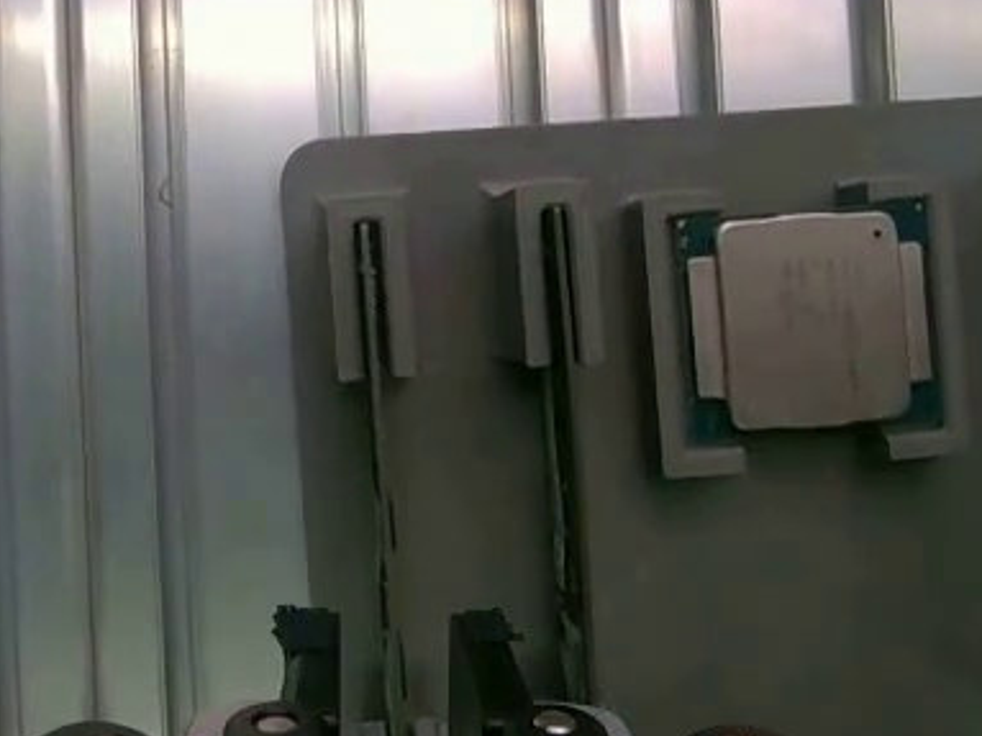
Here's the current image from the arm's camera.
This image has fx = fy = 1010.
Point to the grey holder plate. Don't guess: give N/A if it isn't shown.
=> <465, 255>
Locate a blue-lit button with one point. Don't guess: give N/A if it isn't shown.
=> N/A
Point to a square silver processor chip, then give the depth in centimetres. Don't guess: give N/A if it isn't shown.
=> <803, 319>, 20.3 cm
